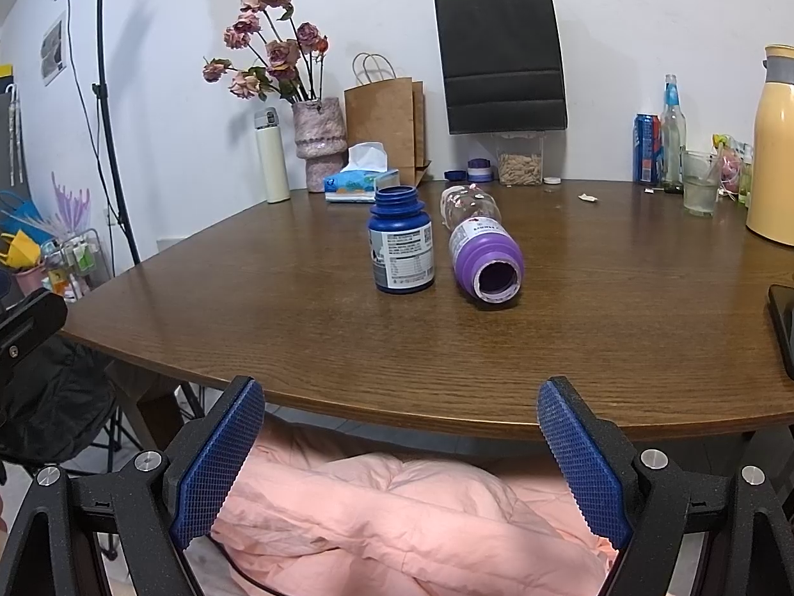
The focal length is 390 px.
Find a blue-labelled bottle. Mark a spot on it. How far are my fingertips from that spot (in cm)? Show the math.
Where the fingertips would meet: pixel (404, 377), depth ≈ 12.9 cm
Blue-labelled bottle: pixel (398, 226), depth ≈ 36.3 cm
Forward = object depth − fingertip depth = 36.3 − 12.9 = 23.4 cm
Right of the fingertips ≈ -0.4 cm
Down from the fingertips ≈ -7.6 cm
Distance = √(forward² + right² + down²) = √(23.4² + (-0.4)² + (-7.6)²) = 24.6 cm
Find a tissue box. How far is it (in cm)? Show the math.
Pixel: (348, 186)
Edge pixels: (323, 186), (398, 184)
Apparent size = √((398 − 323)² + (186 − 184)²) = 75 px
True size ≈ 15.8 cm
Distance from the camera = focal length × true size ÷ apparent size = 390 × 15.8 ÷ 75 = 82.2 cm
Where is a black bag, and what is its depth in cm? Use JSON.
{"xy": [497, 36], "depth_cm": 68.4}
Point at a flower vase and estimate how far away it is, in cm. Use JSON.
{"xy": [319, 128], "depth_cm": 89.8}
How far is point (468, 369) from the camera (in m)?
0.269
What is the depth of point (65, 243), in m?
1.449
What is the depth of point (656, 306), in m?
0.304
